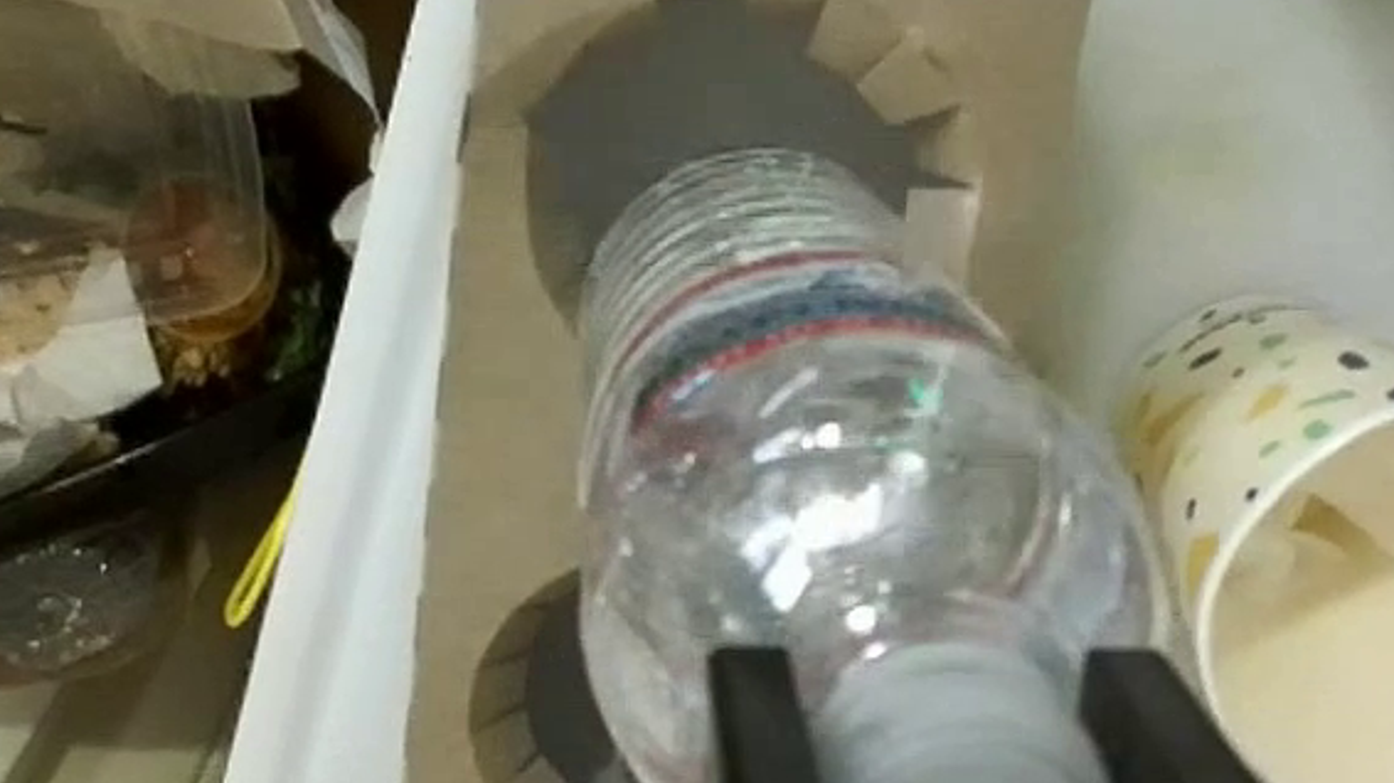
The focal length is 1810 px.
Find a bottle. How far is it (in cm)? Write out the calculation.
Pixel: (855, 505)
Edge pixels: (584, 560), (1148, 560)
Size in pixels = 1148 − 584 = 564 px
Actual size ≈ 6.5 cm
Depth = focal length × actual size ÷ size in pixels = 1810 × 6.5 ÷ 564 = 20.9 cm
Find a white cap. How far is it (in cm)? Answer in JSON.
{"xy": [966, 781], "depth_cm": 15.6}
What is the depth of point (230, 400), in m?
0.67
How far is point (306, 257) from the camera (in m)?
0.66
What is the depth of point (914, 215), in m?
0.34
